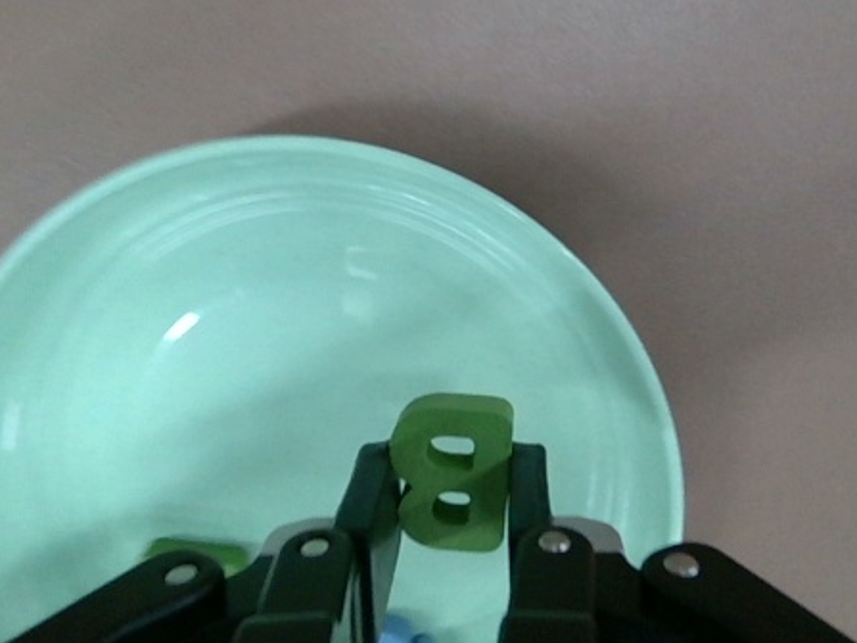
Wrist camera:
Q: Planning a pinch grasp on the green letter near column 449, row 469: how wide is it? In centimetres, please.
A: 2.3
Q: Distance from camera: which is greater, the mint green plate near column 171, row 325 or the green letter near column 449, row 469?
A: mint green plate
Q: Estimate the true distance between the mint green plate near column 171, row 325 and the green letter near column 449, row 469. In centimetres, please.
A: 10.2
